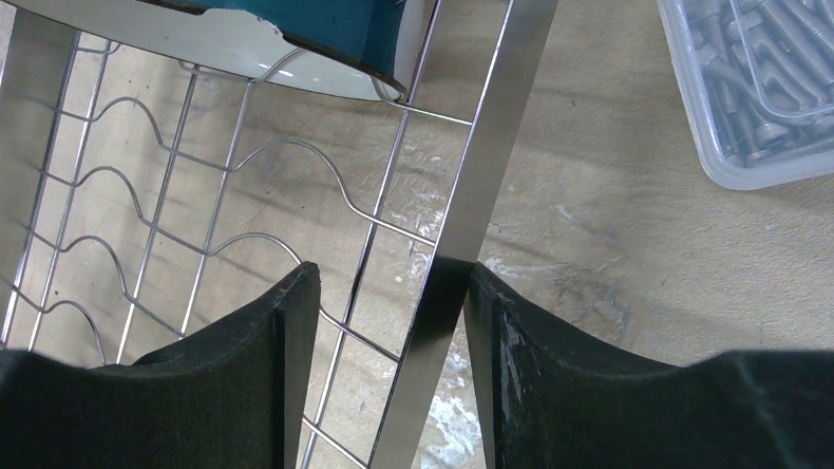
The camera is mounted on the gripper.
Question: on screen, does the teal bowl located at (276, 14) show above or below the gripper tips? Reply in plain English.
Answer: The teal bowl located at (276, 14) appears above the gripper tips in the image.

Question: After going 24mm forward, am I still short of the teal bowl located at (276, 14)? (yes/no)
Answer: no

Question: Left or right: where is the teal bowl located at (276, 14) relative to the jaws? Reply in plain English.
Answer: Compared with the jaws, the teal bowl located at (276, 14) is off to the left.

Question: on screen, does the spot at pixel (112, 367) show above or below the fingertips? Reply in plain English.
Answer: In the camera image, the spot at pixel (112, 367) is below the fingertips.

